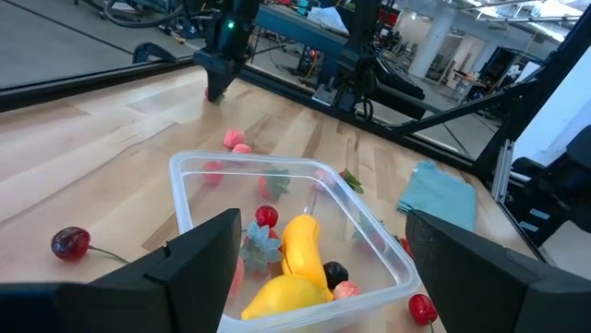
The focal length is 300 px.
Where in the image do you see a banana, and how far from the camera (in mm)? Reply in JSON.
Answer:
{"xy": [303, 245], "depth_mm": 256}

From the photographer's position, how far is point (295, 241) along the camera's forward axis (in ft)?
0.851

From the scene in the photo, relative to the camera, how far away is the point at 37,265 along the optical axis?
21.9 cm

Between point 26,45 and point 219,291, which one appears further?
point 26,45

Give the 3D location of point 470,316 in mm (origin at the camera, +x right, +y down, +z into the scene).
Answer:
(43, 37, 74)

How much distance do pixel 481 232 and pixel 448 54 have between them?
3834mm

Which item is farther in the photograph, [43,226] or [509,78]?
[509,78]

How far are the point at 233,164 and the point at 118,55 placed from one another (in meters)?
2.902

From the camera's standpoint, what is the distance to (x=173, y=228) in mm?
289

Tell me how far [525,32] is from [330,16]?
3.659m

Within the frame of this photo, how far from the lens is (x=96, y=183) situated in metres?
0.304

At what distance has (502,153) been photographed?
0.656 metres

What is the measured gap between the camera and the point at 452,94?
12.422 feet

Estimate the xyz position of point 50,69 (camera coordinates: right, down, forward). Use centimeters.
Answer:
(-167.7, -67.5, 200.2)

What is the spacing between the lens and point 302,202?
13.57 inches

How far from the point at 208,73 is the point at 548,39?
4515mm

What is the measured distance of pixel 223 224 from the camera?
9.0 cm

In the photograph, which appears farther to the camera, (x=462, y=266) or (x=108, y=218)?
(x=108, y=218)
